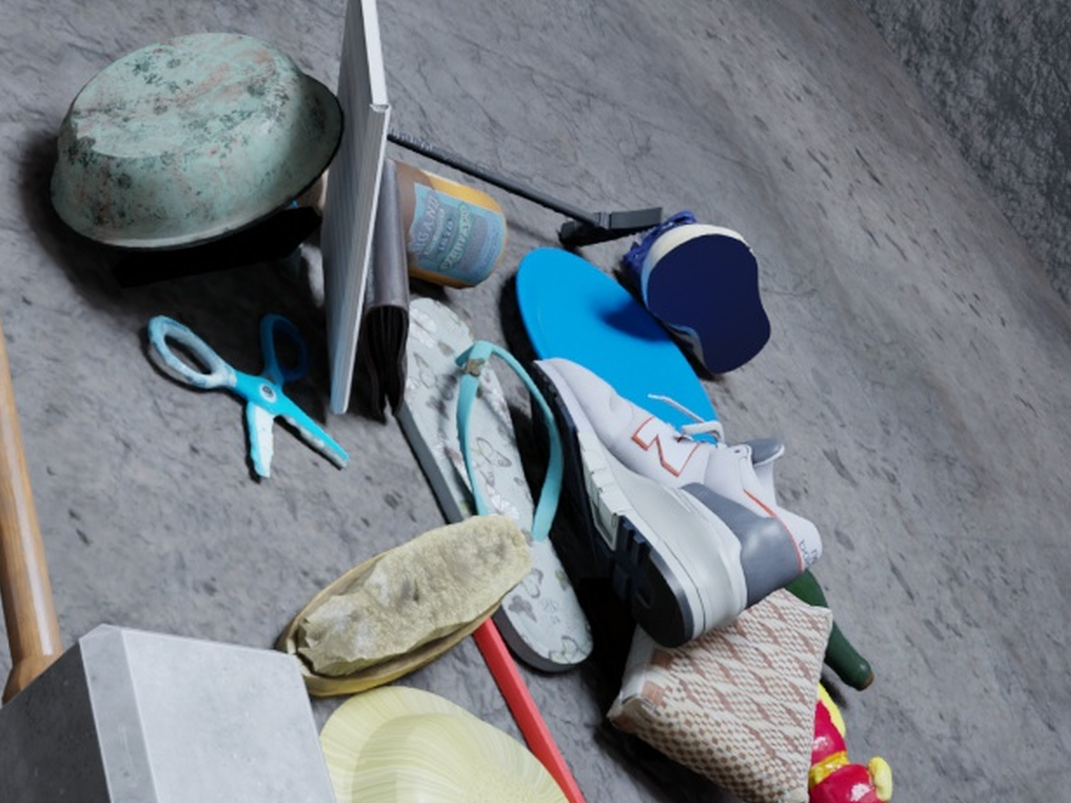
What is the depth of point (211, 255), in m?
0.87
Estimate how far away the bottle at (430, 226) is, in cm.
101.9
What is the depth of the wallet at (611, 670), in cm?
97.2
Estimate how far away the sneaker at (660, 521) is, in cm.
98.0
